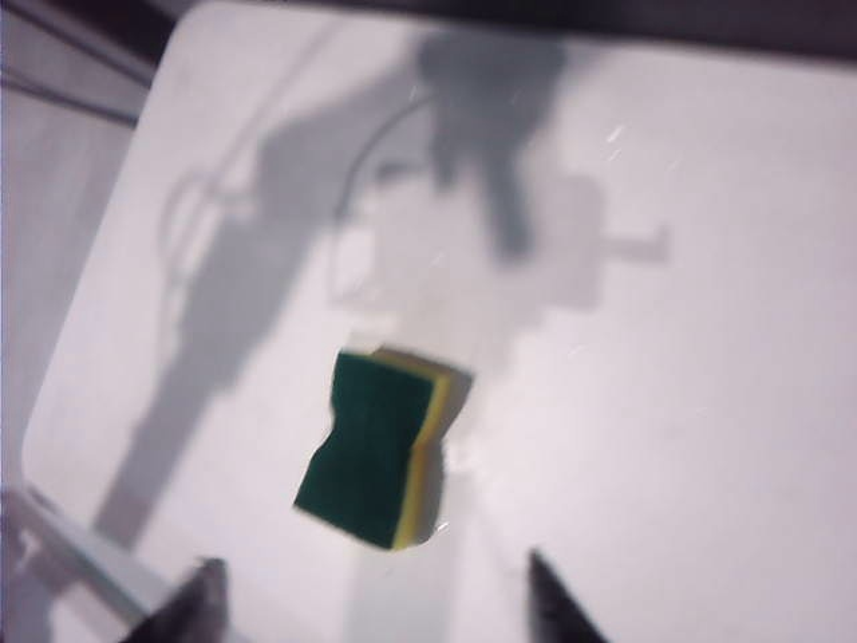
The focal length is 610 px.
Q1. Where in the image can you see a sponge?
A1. (x=378, y=450)

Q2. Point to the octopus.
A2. octopus not visible

